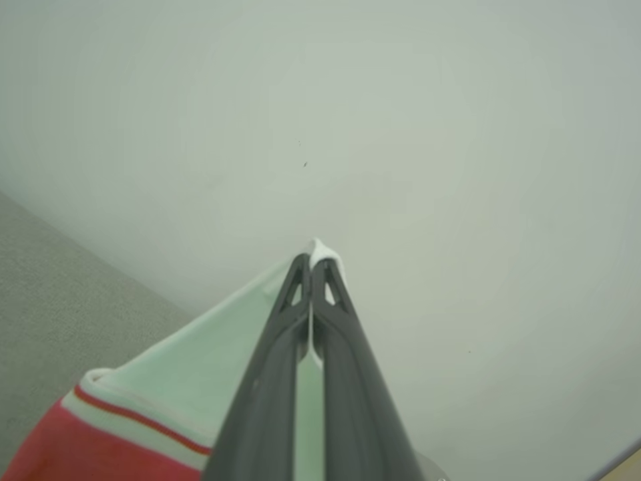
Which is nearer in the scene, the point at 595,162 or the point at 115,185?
the point at 115,185

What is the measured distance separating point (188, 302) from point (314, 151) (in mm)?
343

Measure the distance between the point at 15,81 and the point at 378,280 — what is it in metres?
0.653

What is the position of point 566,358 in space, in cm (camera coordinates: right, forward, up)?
(64.6, 83.4, -30.9)

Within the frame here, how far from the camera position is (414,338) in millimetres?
703

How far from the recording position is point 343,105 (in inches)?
20.78

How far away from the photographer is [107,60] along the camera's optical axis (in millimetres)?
434

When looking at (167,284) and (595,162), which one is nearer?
(167,284)

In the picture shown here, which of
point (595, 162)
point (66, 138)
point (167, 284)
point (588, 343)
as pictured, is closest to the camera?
point (66, 138)

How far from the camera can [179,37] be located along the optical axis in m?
0.449

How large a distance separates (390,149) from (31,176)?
56.4cm

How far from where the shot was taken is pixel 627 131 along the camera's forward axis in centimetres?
64.1

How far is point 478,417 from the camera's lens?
83.0 cm

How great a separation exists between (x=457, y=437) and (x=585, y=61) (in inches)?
35.07

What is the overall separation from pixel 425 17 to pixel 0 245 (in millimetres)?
631

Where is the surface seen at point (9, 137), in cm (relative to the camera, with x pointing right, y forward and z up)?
(-44.4, 42.8, 14.8)

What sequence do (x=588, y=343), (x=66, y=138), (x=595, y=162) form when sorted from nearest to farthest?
(x=66, y=138) → (x=595, y=162) → (x=588, y=343)

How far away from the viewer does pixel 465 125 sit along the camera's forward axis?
580mm

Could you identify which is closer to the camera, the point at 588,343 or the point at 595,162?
the point at 595,162

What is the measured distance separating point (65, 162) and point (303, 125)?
36.4 centimetres

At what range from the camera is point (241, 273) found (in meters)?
0.569

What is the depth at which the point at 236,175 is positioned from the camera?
521 millimetres

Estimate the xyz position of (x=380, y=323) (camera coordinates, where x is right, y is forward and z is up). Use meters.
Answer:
(0.127, 0.670, -0.172)
